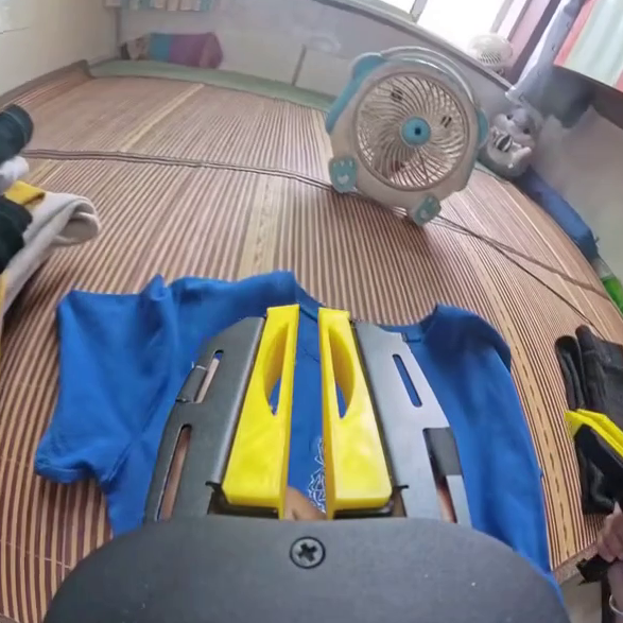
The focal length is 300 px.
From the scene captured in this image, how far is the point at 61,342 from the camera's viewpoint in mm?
238

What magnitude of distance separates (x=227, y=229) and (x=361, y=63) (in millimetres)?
428

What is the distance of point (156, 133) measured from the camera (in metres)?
0.60

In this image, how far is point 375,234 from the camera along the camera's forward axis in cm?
54.7

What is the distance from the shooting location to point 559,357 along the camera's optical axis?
485 mm

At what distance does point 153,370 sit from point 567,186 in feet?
6.76

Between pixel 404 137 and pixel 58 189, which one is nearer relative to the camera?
pixel 58 189

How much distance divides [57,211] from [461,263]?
27.04 inches

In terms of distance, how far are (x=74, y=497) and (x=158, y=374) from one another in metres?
0.14

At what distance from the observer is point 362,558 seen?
4.3 cm

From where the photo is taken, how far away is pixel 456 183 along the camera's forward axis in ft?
1.87

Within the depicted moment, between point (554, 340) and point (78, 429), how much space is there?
2.673 feet

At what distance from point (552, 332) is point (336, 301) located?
0.53 meters

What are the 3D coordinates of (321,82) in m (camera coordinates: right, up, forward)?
(0.047, 1.162, 1.263)

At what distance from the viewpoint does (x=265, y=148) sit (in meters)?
0.66

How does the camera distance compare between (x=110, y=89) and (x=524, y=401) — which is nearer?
(x=524, y=401)

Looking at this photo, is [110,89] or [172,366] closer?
[172,366]

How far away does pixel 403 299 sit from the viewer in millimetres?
453

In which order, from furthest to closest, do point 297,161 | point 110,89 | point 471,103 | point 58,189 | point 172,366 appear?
1. point 110,89
2. point 297,161
3. point 471,103
4. point 58,189
5. point 172,366

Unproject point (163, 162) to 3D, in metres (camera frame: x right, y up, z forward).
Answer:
(-0.296, 0.302, 0.520)

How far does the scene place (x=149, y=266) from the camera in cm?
34.8

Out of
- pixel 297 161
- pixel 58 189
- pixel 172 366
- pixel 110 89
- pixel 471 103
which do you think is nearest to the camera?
pixel 172 366

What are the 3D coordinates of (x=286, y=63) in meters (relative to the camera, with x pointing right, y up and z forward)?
(-0.126, 1.226, 1.180)
